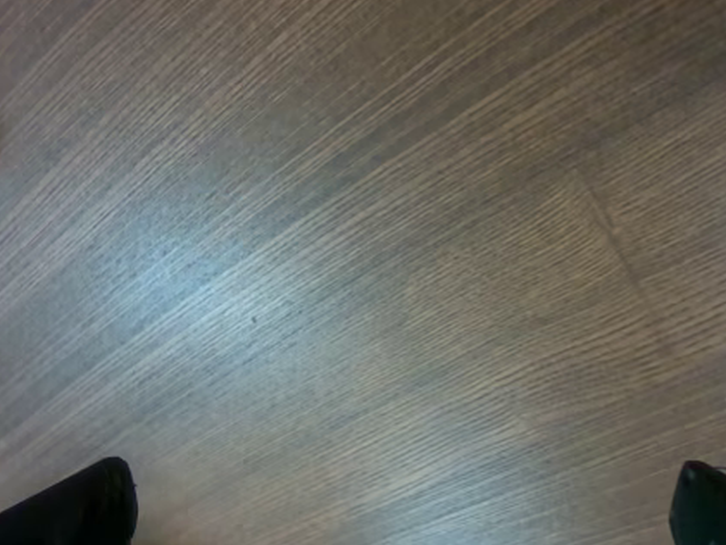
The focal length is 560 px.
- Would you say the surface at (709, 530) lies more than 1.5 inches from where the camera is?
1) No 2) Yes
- 2)
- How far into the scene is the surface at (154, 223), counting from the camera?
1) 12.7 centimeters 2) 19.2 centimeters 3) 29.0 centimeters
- 3)
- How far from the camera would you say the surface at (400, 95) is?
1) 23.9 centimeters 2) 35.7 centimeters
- 1)
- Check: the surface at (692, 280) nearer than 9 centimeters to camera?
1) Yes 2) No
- 2)
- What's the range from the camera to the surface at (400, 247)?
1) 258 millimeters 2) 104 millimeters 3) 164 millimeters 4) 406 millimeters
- 1)
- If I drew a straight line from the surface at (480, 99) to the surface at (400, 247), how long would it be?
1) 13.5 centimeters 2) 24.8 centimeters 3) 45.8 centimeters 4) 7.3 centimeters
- 4)
